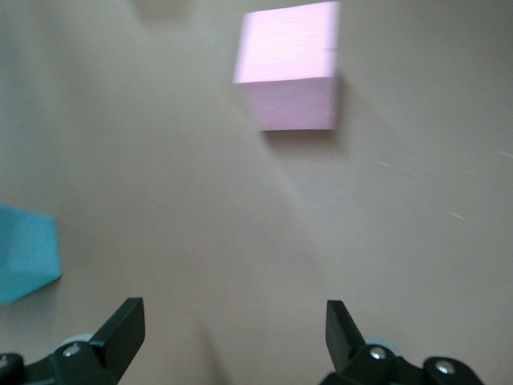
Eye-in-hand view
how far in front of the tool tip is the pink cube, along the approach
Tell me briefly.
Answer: 57 millimetres in the pointing direction.
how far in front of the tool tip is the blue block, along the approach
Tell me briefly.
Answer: 97 millimetres in the pointing direction.
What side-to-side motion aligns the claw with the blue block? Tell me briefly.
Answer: About 181 millimetres to the left, I think.
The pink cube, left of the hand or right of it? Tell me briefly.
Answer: That's right.
